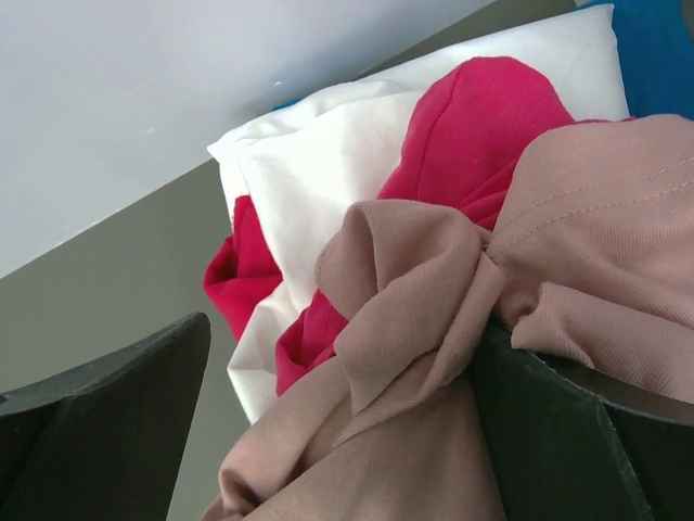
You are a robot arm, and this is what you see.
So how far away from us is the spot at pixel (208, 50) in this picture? 23.0 centimetres
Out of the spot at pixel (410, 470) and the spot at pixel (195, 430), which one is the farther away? the spot at pixel (195, 430)
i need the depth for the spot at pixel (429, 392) 10.9 centimetres
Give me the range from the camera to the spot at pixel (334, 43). 25.9 centimetres
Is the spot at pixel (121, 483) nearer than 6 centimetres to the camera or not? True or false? false
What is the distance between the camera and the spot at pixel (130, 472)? 9.3 centimetres
